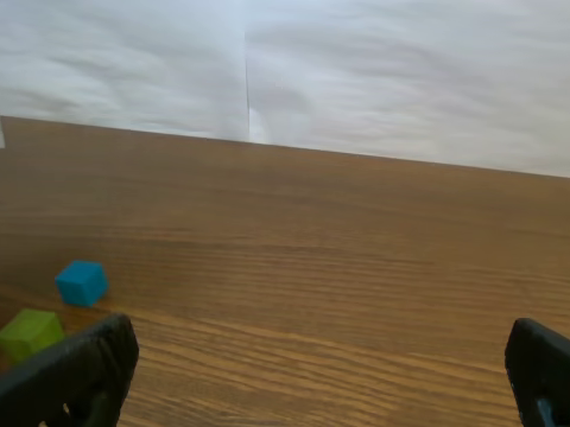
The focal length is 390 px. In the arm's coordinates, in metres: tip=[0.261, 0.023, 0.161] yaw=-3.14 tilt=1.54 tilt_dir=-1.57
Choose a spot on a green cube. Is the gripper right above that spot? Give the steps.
Green cube: pixel (29, 335)
Where the gripper would land: below the picture
Error right in the picture: about -0.200 m
Error up in the picture: about 0.117 m
Picture right, in the arm's axes = (cos(yaw), sin(yaw)) = (cos(-3.14), sin(-3.14)) = (-1.000, -0.002)
Picture up, in the arm's axes = (-sin(yaw), cos(yaw)) = (0.002, -1.000)
Move = error right * picture right + error up * picture up = -0.200 * (-1.000, -0.002) + 0.117 * (0.002, -1.000) = (0.200, -0.117) m
New position = tip + move = (0.261, 0.023) + (0.200, -0.117) = (0.461, -0.094) m
Distance to move = sqrt(0.200^2 + (-0.117)^2) = 0.232 m
Lined up (within 0.02 m)? 0.232 >= 0.02, so no
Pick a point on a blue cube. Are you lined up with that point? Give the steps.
Blue cube: pixel (81, 282)
Where the gripper would land: below the picture
Error right in the picture: about -0.195 m
Error up in the picture: about 0.175 m
Picture right, in the arm's axes = (cos(yaw), sin(yaw)) = (cos(-3.14), sin(-3.14)) = (-1.000, -0.002)
Picture up, in the arm's axes = (-sin(yaw), cos(yaw)) = (0.002, -1.000)
Move = error right * picture right + error up * picture up = -0.195 * (-1.000, -0.002) + 0.175 * (0.002, -1.000) = (0.195, -0.175) m
New position = tip + move = (0.261, 0.023) + (0.195, -0.175) = (0.456, -0.152) m
Distance to move = sqrt(0.195^2 + (-0.175)^2) = 0.262 m
Lined up (within 0.02 m)? 0.262 >= 0.02, so no
